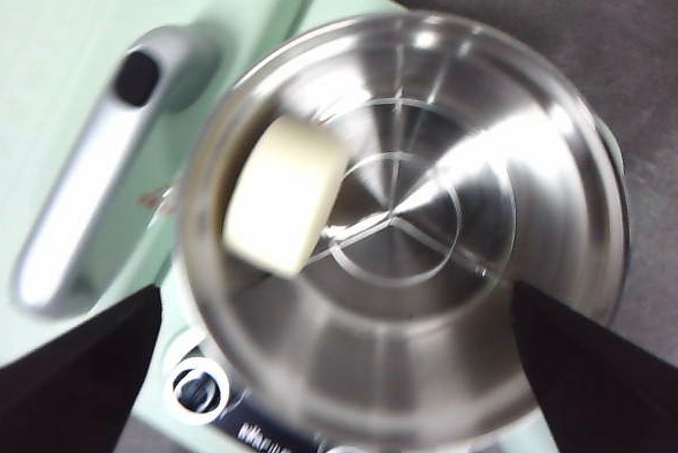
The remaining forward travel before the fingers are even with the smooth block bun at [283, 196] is 7.0 centimeters.
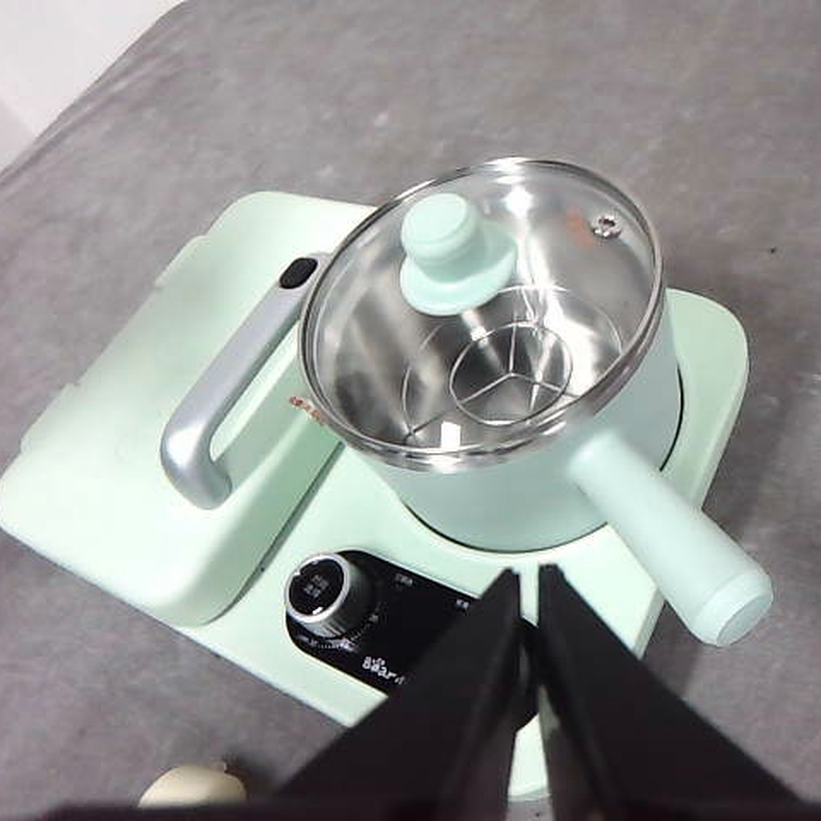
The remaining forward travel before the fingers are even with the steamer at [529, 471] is 15.4 centimeters.
